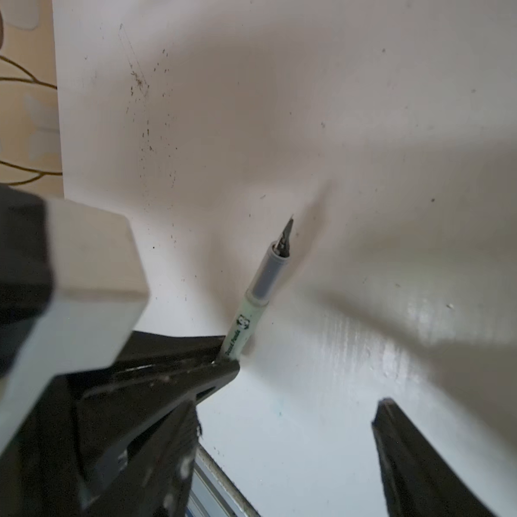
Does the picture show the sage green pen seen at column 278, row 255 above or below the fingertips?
above
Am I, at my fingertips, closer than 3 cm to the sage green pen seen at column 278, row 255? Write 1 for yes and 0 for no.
0
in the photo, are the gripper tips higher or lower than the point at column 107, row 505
higher
